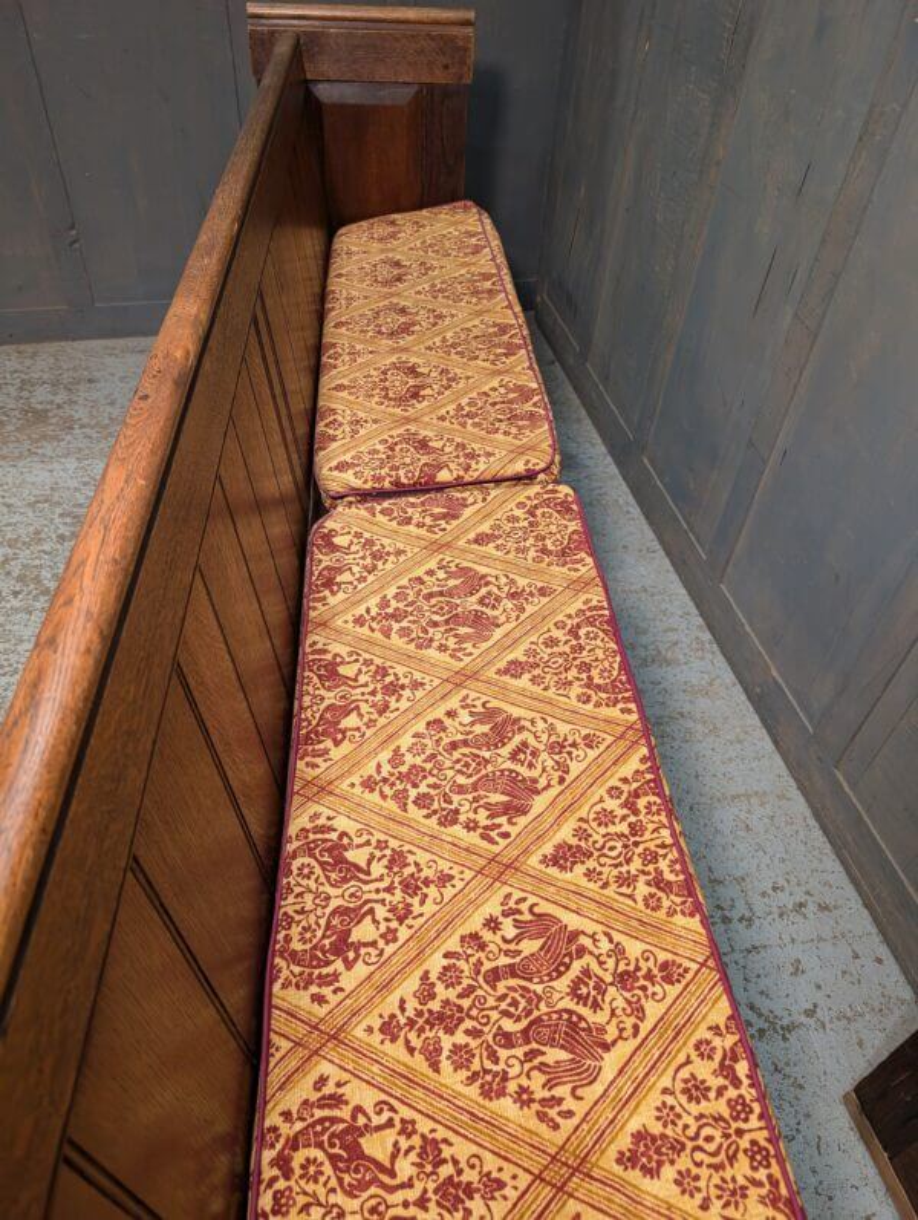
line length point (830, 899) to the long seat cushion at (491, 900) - 597 mm
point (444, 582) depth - 1167 mm
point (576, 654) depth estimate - 1076 mm
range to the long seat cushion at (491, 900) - 863 mm
